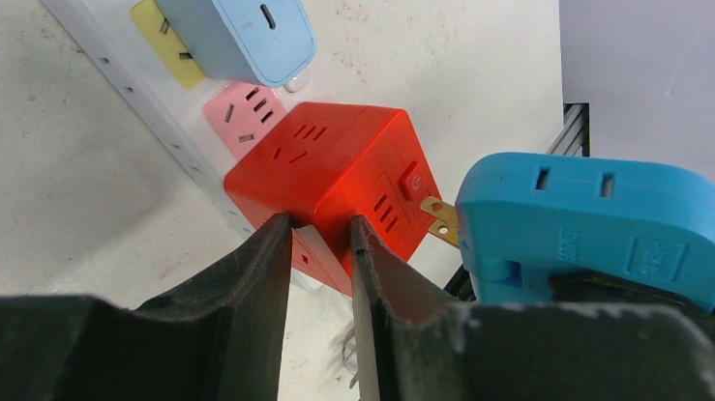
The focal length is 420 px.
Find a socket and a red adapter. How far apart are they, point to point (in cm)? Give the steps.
Socket: at (152, 23), depth ≈ 14.7 cm
Red adapter: at (334, 168), depth ≈ 14.7 cm
Gap across the image ≈ 8.2 cm
Depth gap = 14.7 − 14.7 = 0.0 cm
Straight-line distance = √(gap across the image² + depth gap²) = √(8.2² + 0.0²) = 8.2 cm
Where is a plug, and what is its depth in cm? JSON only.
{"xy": [562, 214], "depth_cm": 9.0}
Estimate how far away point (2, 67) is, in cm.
14.3
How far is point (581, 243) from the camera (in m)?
0.09
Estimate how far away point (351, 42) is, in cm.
26.1
